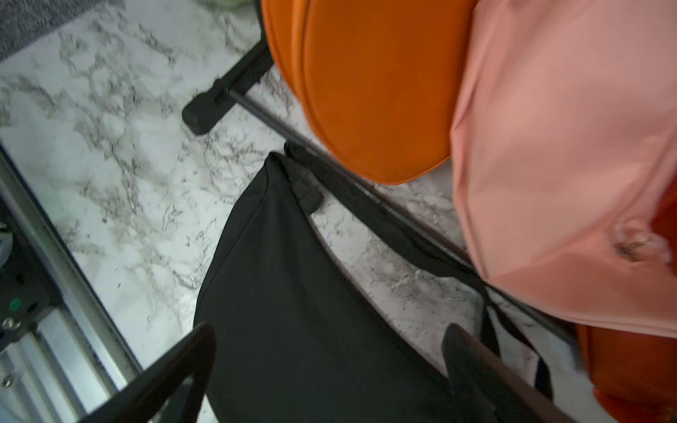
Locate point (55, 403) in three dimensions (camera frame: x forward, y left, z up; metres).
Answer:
(0.222, 0.257, -0.174)

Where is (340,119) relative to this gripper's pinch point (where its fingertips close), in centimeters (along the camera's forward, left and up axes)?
(6.2, -0.7, 10.4)

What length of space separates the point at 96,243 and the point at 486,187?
391mm

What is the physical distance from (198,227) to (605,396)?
1.395 feet

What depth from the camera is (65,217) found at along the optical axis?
27.5cm

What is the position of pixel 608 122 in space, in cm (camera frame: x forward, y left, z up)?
(11.5, -13.6, 3.7)

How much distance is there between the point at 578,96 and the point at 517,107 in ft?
0.078

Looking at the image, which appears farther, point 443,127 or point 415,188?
point 415,188

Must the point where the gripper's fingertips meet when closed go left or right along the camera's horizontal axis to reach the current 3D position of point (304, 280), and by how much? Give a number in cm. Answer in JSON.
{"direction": "left", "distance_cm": 2.7}

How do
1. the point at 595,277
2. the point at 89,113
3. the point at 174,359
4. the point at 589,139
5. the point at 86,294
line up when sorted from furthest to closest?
the point at 89,113
the point at 86,294
the point at 595,277
the point at 589,139
the point at 174,359

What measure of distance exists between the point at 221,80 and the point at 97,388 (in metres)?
0.334

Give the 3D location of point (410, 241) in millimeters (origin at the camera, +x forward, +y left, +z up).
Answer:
(258, -88, -36)

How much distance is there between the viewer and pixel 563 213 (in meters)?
0.146

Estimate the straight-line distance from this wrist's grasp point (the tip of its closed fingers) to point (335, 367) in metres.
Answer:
0.161

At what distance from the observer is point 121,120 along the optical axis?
314 millimetres

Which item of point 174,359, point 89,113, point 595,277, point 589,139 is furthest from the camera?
point 89,113

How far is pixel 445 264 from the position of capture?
249mm

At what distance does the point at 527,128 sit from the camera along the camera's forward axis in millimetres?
134

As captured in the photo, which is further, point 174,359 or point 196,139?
point 196,139

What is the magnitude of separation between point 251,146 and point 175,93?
0.138 meters

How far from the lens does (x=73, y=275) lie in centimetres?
25.6

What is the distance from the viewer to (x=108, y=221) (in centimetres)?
27.4

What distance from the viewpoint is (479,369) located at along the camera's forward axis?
78 mm

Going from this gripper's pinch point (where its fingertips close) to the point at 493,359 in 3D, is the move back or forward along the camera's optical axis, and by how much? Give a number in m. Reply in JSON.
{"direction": "back", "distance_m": 0.019}

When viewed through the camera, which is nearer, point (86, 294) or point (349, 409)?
point (349, 409)

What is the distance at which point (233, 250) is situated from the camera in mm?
255

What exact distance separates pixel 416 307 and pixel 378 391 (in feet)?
0.270
